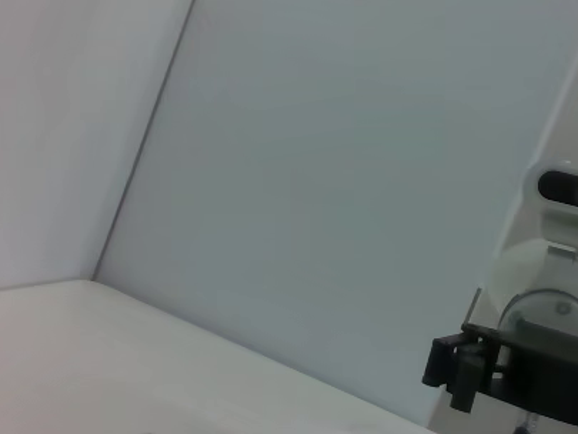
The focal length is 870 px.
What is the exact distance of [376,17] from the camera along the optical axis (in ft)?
2.900

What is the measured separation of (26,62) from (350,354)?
0.428 m

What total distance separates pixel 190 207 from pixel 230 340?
0.486 ft

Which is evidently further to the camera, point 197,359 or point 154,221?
point 154,221

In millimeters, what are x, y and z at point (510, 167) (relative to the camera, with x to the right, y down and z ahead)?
(222, -50, 864)

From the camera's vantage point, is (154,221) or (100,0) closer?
(100,0)

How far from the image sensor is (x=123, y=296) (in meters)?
0.940

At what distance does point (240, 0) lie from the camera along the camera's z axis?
3.000 ft

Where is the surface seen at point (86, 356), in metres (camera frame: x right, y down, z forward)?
(-0.166, 0.115, 0.728)

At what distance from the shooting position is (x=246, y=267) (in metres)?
0.925

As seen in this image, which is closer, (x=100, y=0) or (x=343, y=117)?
(x=100, y=0)

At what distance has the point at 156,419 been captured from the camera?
25.75 inches

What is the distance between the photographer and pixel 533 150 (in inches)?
33.99

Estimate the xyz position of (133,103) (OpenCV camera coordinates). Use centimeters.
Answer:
(-15.5, -11.3, 88.8)

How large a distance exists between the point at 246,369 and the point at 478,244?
265 millimetres

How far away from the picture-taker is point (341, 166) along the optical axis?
2.948ft

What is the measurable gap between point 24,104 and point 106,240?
0.872ft

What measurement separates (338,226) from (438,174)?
0.380 feet

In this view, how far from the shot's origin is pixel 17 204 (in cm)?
76.6

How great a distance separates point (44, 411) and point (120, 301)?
0.324 meters

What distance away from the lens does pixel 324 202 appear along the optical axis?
0.904 metres
